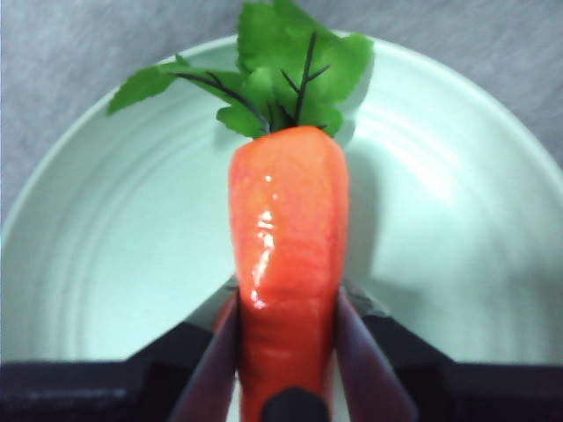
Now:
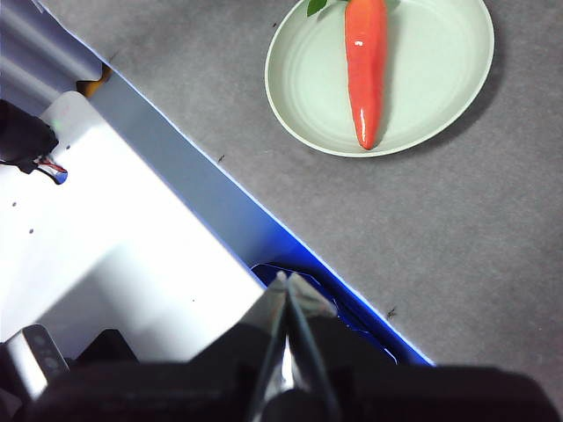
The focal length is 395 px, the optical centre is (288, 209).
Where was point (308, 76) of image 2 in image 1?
[113, 306]
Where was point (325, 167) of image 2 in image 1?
out of view
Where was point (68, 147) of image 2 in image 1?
out of view
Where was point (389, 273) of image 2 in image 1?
out of view
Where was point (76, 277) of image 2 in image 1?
out of view
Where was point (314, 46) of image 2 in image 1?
[131, 220]
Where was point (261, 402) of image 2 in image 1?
on the gripper
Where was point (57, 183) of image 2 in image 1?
out of view
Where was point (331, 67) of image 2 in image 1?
[167, 285]
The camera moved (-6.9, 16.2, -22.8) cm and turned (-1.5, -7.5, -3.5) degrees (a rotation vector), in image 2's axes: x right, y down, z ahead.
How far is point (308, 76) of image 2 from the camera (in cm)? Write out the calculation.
In image 1: (113, 306)
Lens distortion: small
Corrected for the turn = (113, 306) rotated by (1.5, 7.5, 3.5) degrees = (168, 282)
Disparity in y = 282 - 76 = 206 px
Pixels from centre = 282 - 209 = 73 px
Depth = (focal length · move down - pixels from centre · move ahead) / disparity = (395 · 16.2 - 73 · (-22.8)) / 206 = (6399 - (-1664.4)) / 206 = 8063.4 / 206 = 39.1 cm
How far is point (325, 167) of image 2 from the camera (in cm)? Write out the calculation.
In image 1: out of view, so can't triangulate
Depth by eye ≈ 36.1 cm
